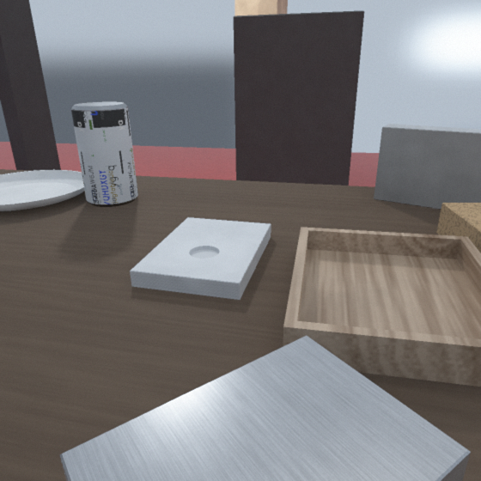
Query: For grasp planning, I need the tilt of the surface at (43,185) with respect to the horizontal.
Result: 1°
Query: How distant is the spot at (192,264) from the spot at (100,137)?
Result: 9.4 in
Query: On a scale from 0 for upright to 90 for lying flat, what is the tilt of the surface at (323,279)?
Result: 90°
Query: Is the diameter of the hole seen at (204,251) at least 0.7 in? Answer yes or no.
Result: Yes
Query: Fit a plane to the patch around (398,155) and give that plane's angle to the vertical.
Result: 0°
